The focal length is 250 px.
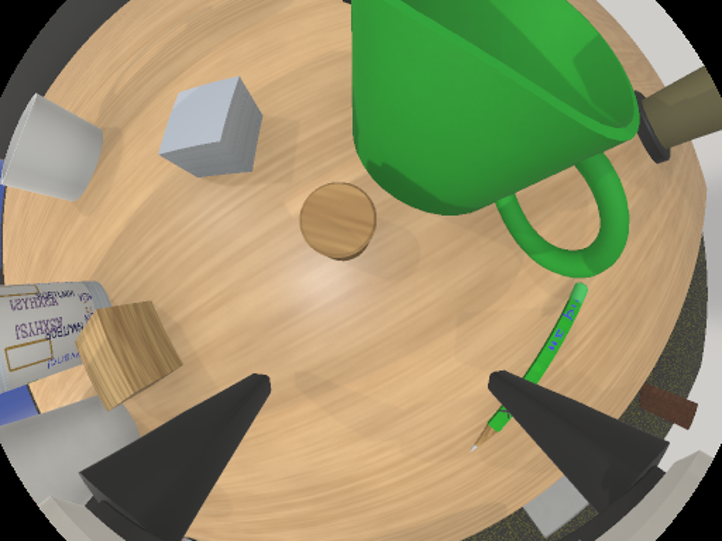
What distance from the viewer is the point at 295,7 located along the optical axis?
0.106 m

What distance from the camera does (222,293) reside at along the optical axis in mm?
107

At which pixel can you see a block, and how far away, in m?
(126,351), 0.073 m

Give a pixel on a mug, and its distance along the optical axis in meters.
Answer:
[491,116], 0.036 meters

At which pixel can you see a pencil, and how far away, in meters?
(540, 358), 0.105 meters

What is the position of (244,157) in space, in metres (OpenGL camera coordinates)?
(-0.053, 0.051, -0.096)

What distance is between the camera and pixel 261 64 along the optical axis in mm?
107

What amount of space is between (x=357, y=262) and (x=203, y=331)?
3.39 inches

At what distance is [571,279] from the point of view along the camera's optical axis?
0.112 meters

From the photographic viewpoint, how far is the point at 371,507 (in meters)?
0.110

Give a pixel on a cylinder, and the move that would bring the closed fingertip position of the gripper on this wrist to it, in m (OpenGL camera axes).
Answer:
(339, 220), offset (-0.016, 0.062, 0.015)

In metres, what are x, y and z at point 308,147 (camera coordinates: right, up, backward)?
(-0.025, 0.059, -0.108)

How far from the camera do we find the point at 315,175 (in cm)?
10.8

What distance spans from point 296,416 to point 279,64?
0.649 ft

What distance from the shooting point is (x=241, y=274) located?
10.8 centimetres

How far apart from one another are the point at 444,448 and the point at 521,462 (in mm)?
74

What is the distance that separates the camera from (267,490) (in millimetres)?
108

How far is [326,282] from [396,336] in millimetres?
40
